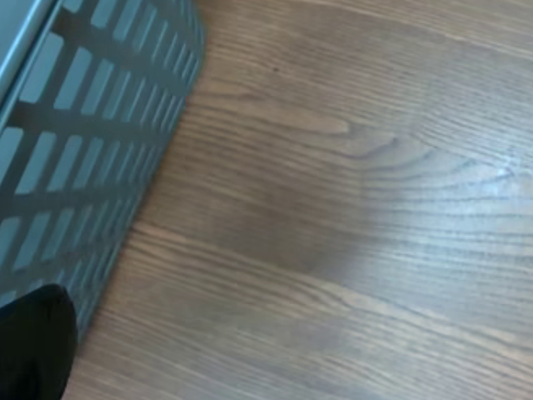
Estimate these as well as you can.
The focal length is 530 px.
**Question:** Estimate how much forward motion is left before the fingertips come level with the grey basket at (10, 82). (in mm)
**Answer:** 72 millimetres.

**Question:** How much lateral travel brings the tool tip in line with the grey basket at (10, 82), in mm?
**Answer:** 96 millimetres to the left.

